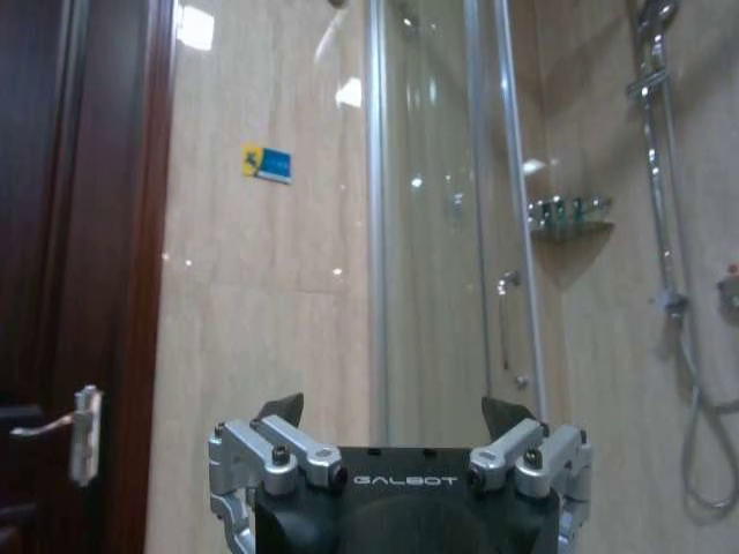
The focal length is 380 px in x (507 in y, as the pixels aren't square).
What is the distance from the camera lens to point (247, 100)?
957 millimetres

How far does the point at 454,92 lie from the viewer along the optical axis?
0.907 meters

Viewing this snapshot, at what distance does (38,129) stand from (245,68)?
0.456 meters

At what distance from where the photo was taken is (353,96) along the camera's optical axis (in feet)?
3.665

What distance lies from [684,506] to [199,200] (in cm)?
146.3

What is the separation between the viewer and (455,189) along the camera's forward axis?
869mm

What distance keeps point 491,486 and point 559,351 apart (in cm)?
145.8

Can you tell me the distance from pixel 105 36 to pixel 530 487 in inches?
45.45

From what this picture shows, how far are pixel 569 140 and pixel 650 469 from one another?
36.42 inches

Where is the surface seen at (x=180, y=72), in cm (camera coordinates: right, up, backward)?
(-46.3, 37.2, -88.4)

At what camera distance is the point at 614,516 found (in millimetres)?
1231

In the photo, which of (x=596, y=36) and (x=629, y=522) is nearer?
(x=629, y=522)

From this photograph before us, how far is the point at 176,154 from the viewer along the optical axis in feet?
2.806

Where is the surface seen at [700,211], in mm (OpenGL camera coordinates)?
(970, 156, -1121)

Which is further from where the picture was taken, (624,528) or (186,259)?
(624,528)

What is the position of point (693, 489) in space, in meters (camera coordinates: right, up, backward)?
(0.910, -0.450, -1.075)

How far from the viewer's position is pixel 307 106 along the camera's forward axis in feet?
3.410

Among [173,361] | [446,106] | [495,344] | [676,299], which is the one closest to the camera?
[495,344]

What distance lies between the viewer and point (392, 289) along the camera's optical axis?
105.6 cm

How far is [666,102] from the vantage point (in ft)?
3.892

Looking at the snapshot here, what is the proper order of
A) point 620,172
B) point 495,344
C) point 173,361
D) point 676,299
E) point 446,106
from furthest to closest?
point 620,172, point 676,299, point 446,106, point 173,361, point 495,344

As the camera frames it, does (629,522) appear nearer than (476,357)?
No

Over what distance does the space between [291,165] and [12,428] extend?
709 millimetres
